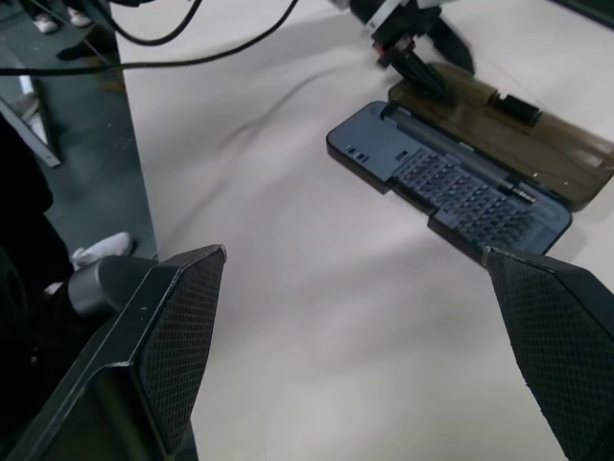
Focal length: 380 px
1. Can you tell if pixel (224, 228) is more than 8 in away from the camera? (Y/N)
Y
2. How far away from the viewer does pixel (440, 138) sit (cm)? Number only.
32.7
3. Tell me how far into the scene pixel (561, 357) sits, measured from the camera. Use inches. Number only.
2.8
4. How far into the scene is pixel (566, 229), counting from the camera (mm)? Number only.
271
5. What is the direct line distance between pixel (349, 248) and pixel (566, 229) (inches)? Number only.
6.1
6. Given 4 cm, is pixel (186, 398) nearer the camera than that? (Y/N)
N
